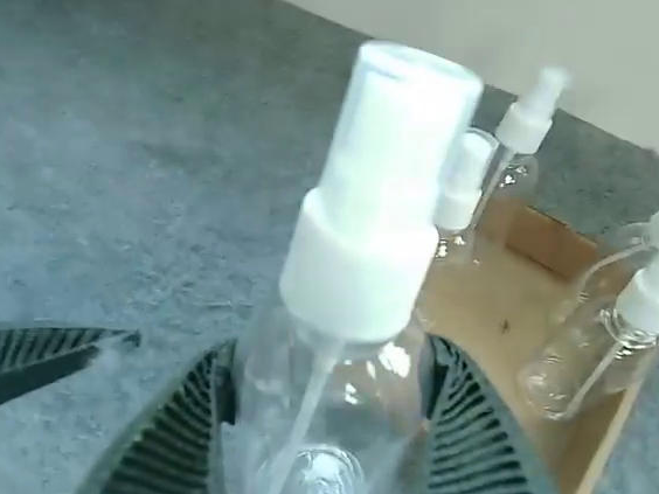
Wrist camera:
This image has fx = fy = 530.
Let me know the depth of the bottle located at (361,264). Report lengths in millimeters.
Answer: Somewhere near 89 millimeters.
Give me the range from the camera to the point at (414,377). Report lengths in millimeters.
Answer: That's 103 millimeters.
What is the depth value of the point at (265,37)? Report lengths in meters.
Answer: It's 0.472 meters away.
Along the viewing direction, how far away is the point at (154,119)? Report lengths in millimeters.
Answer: Maybe 418 millimeters.
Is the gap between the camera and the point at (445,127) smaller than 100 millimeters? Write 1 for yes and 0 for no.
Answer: 1
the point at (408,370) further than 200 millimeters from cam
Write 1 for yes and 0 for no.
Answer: 0
